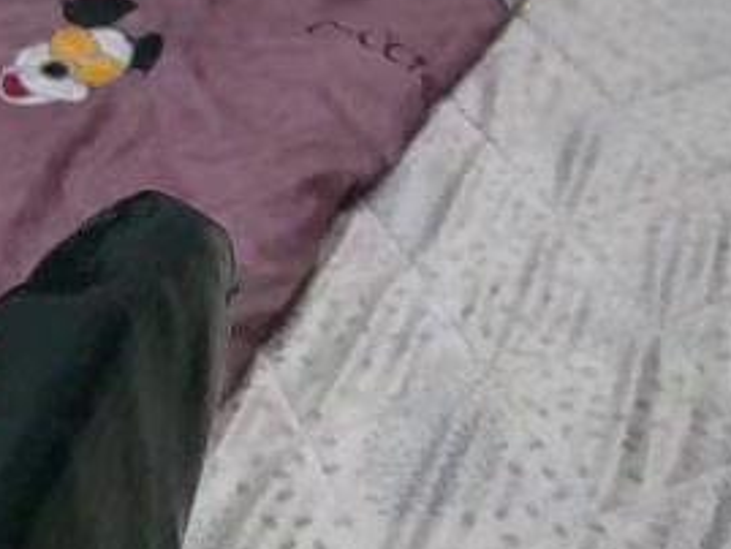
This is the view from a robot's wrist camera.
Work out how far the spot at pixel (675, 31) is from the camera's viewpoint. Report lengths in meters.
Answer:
The depth is 0.795 m.
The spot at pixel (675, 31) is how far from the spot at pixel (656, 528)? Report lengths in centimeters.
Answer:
43.2 cm or so.
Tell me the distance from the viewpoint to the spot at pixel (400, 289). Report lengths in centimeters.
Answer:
Close to 62.1 cm.
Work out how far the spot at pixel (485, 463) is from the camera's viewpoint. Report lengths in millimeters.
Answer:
Depth: 532 mm.
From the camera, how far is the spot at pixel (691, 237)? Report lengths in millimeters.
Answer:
Close to 631 mm.
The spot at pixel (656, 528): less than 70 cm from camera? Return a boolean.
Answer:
True
